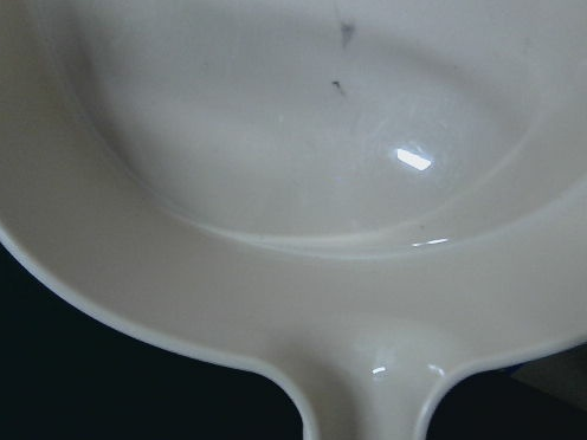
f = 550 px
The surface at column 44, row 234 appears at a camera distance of 0.149 m.
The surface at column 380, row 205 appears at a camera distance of 0.171 m.
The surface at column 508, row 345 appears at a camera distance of 0.133 m.
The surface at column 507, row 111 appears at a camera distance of 0.165 m.
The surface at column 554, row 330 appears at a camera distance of 0.132 m.
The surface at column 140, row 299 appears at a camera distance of 0.145 m.
